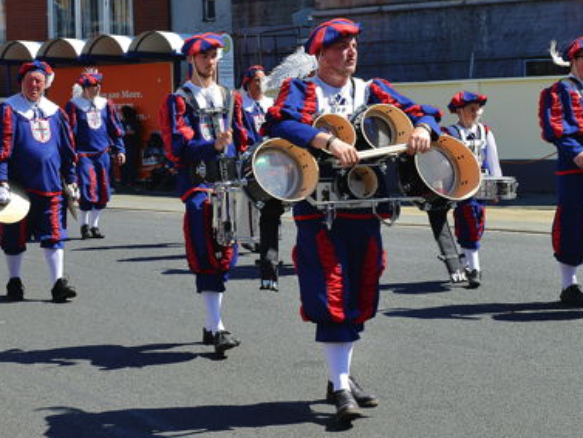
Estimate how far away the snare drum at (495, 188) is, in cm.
1055.9
